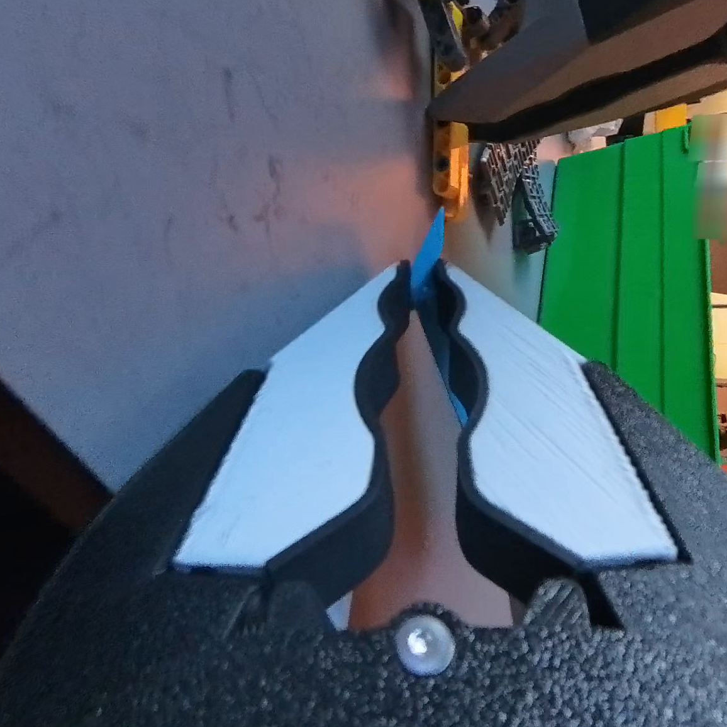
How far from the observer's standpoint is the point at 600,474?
72 mm

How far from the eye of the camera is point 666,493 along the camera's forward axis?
6.9 centimetres

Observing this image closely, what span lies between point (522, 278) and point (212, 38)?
234 millimetres

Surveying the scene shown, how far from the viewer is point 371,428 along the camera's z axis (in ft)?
0.279

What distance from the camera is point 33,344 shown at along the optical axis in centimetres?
7.8

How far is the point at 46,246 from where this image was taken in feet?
0.257

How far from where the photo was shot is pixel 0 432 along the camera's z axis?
3.11 inches

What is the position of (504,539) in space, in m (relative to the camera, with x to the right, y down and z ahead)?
(0.020, 0.024, 0.069)

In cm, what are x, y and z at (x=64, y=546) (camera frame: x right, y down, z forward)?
(-4.5, 2.7, 8.8)

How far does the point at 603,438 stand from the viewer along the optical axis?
0.256 ft

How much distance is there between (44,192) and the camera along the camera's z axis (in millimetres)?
77

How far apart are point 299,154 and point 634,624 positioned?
11.3 centimetres

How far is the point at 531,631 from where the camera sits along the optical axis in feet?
0.184

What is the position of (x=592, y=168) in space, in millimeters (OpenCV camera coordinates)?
(173, -147, 349)
